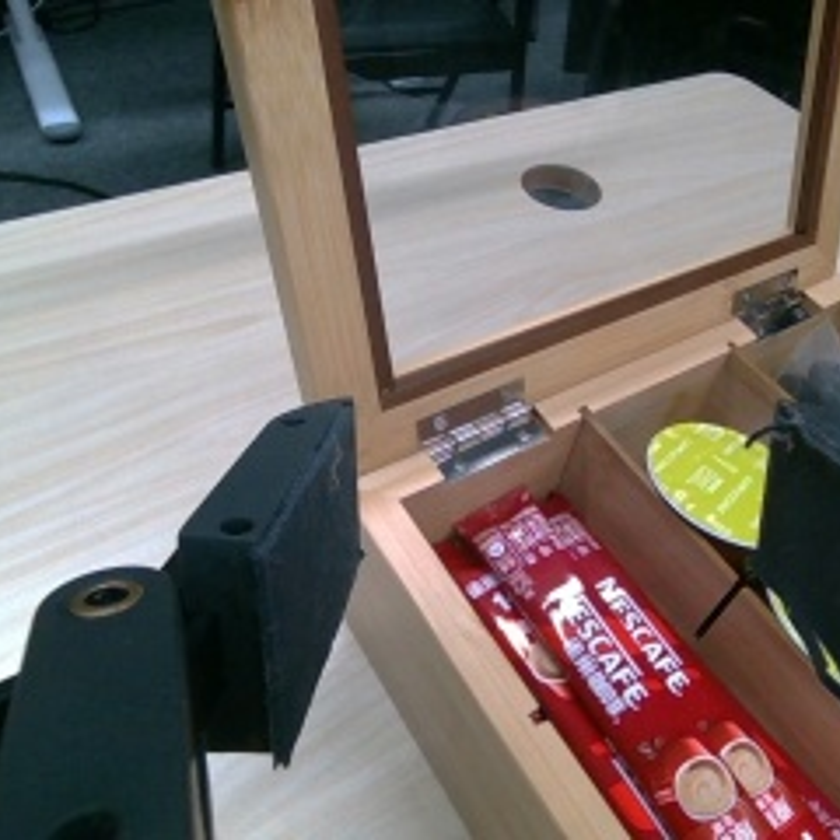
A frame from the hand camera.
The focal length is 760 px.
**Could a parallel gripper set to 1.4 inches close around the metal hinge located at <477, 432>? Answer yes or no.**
yes

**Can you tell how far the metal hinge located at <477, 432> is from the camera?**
Roughly 9.0 inches.

